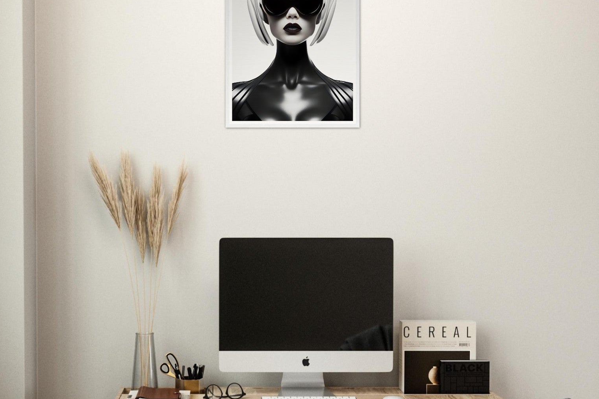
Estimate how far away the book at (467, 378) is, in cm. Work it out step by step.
Edge pixels: (439, 376), (489, 376)
Actual span across the view ~ 15.9 cm
Span in pixels = 489 - 439 = 50 px
Focal length ~ 670 px
Distance from the camera = focal length * actual span / span in pixels = 670 * 15.9 / 50 = 213.1 cm
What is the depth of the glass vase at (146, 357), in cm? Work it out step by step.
Edge pixels: (143, 333), (144, 385)
Actual span across the view ~ 16.8 cm
Span in pixels = sqrt((144 - 143)**2 + (385 - 333)**2) = 52 px
Distance from the camera = focal length * actual span / span in pixels = 670 * 16.8 / 52 = 216.5 cm
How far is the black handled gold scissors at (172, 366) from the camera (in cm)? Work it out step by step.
Edge pixels: (171, 352), (171, 376)
Actual span across the view ~ 7.9 cm
Span in pixels = 376 - 352 = 24 px
Distance from the camera = focal length * actual span / span in pixels = 670 * 7.9 / 24 = 220.5 cm
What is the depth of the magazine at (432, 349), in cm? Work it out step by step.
Edge pixels: (398, 356), (475, 356)
Actual span across the view ~ 24.8 cm
Span in pixels = 475 - 398 = 77 px
Distance from the camera = focal length * actual span / span in pixels = 670 * 24.8 / 77 = 215.8 cm
